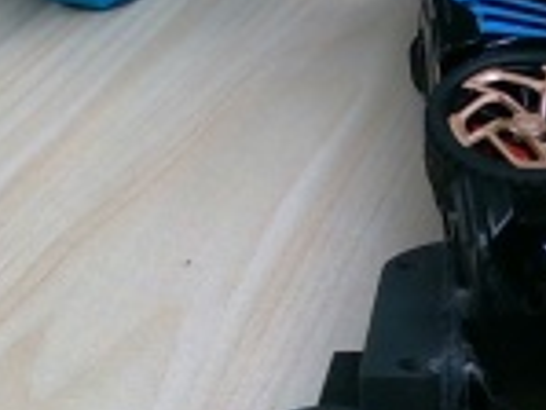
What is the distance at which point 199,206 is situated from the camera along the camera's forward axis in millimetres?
175

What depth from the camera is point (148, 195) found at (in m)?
0.180

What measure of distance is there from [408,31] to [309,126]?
0.041m

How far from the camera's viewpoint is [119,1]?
23.4 centimetres

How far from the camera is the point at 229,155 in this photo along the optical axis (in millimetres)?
184

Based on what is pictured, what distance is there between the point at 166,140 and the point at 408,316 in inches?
4.66

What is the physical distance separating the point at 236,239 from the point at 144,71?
64mm

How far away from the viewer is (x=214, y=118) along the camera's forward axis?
7.62 inches

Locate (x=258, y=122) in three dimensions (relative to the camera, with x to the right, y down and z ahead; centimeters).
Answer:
(-0.2, -1.9, 19.0)

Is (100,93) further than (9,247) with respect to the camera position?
Yes

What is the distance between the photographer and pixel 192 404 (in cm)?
14.2

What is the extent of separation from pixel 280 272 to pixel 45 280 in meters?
0.046

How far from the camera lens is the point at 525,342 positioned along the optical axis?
0.076 m

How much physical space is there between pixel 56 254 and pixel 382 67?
84 millimetres

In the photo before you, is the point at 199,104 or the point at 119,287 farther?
the point at 199,104

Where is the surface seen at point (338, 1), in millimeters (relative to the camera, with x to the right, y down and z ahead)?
(18, -54, 218)

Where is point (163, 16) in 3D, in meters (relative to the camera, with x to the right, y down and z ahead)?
(-0.027, -0.050, 0.227)

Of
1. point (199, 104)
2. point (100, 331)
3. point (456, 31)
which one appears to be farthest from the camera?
point (199, 104)

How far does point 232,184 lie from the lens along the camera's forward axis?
0.177m

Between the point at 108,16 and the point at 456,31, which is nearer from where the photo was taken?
the point at 456,31

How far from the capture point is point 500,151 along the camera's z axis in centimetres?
7.6

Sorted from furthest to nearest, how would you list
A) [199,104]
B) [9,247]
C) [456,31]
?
[199,104] > [9,247] > [456,31]
